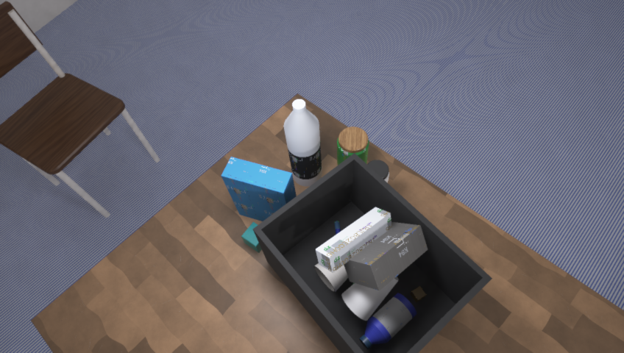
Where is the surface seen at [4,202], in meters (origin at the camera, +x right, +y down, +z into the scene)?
(-1.618, 0.137, 2.142)

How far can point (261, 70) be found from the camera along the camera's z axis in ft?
8.308

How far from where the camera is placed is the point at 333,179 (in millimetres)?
966

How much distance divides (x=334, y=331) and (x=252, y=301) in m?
0.297

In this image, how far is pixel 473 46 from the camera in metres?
2.543

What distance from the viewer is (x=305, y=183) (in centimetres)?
117.2

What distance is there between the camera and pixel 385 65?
2.502m

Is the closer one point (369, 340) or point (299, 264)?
point (369, 340)

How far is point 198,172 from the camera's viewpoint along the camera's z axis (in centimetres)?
217.4

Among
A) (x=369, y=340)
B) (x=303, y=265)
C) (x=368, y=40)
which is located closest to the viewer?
(x=369, y=340)

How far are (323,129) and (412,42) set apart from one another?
1.597 m

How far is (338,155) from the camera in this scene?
1.151 meters

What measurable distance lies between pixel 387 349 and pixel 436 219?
1.208ft

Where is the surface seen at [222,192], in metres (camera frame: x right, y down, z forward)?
(-0.261, 0.046, 1.192)

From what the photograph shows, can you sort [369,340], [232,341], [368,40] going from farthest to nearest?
[368,40] → [232,341] → [369,340]

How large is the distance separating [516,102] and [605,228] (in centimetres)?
80.2

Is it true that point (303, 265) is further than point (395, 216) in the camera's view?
Yes

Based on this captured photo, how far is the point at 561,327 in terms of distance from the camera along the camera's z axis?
0.957 metres

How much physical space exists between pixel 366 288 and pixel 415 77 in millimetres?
1822

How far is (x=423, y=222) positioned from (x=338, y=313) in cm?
31.8

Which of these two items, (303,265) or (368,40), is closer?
(303,265)

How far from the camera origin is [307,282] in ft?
3.410

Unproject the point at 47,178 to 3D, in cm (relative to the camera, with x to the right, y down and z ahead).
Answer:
(-137.0, 1.0, 211.1)
